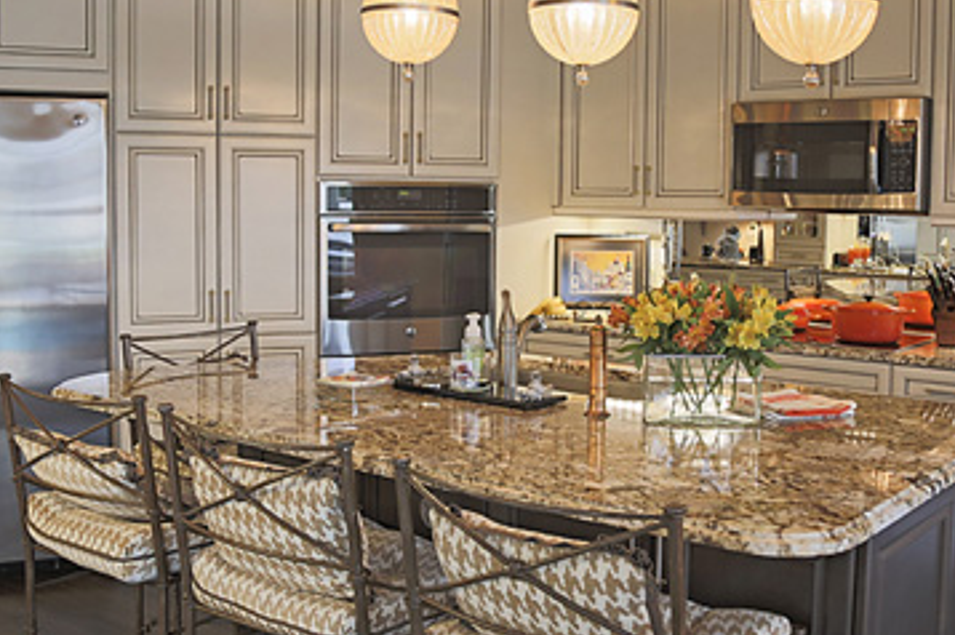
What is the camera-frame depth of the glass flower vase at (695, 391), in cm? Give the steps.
Opposite edges: (643, 389), (760, 389)
Actual size across the view ~ 27.6 cm
Size in the image = 760 - 643 = 117 px
Focal length ~ 1200 px
Distance from the camera = focal length * actual size / size in the image = 1200 * 27.6 / 117 = 283.1 cm
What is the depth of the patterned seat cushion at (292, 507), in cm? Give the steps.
Opposite edges: (190, 459), (352, 596)
Actual size across the view ~ 41.1 cm
Size in the image = sqrt((352 - 190)**2 + (596 - 459)**2) = 212 px
Distance from the camera = focal length * actual size / size in the image = 1200 * 41.1 / 212 = 232.6 cm
